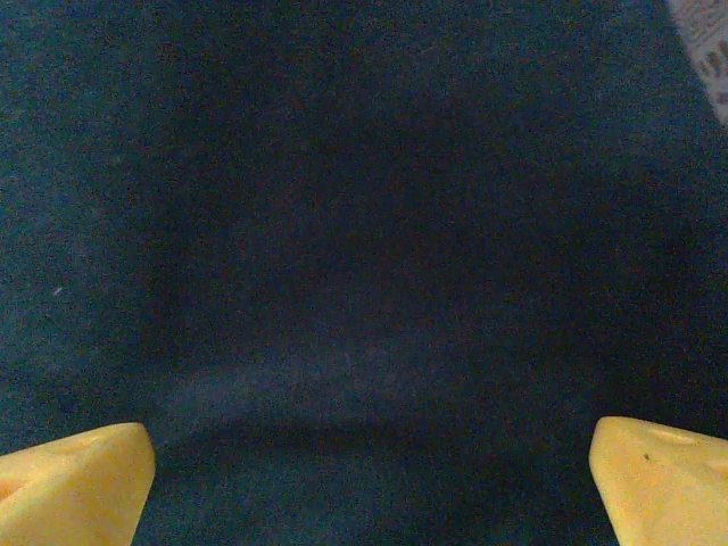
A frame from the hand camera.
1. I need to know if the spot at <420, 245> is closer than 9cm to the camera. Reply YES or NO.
NO
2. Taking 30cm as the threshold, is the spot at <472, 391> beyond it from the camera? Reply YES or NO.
NO
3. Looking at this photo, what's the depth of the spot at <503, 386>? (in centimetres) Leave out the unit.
13.2
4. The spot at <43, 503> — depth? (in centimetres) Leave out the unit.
6.4
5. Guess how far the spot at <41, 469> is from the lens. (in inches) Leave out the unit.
2.8
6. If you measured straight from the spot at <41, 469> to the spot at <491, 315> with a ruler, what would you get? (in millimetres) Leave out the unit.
111
